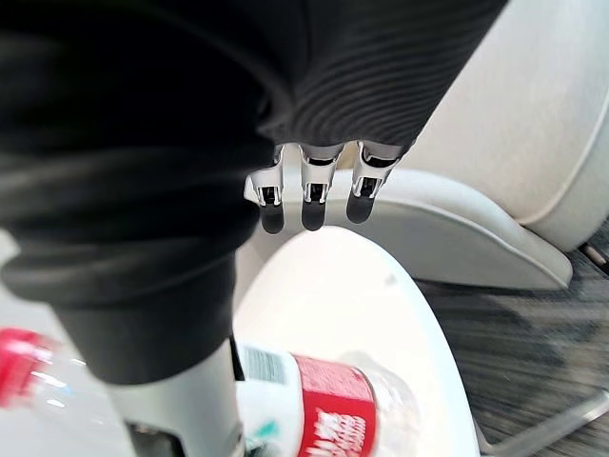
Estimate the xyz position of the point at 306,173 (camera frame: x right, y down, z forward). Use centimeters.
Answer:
(0.6, -3.2, 14.1)

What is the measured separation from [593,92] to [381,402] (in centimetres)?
45.1

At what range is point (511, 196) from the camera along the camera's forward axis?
37.8cm

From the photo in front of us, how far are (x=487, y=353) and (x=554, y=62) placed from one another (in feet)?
1.931

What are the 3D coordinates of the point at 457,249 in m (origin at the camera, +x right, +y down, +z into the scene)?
(0.231, 0.014, 0.411)

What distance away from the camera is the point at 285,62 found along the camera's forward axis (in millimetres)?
48

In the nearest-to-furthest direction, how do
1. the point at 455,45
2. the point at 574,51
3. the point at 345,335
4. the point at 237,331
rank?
the point at 455,45
the point at 345,335
the point at 574,51
the point at 237,331

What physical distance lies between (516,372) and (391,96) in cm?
77.1

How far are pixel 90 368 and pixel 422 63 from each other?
0.095m

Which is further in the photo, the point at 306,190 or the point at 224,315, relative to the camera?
the point at 306,190

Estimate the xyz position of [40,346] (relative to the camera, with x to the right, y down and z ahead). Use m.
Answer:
(-0.134, 0.056, 0.151)

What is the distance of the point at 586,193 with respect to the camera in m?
0.376

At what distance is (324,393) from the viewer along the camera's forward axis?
0.604 feet

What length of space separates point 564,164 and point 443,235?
6.59 inches

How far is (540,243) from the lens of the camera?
403mm

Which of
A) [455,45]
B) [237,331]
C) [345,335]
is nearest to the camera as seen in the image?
[455,45]

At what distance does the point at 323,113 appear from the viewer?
0.069m

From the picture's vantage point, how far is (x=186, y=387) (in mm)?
62

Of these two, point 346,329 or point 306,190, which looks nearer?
point 306,190

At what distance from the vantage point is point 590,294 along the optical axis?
55.1 centimetres

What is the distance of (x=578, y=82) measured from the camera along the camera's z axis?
1.137ft

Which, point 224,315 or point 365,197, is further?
point 365,197

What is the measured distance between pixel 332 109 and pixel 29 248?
0.064 metres
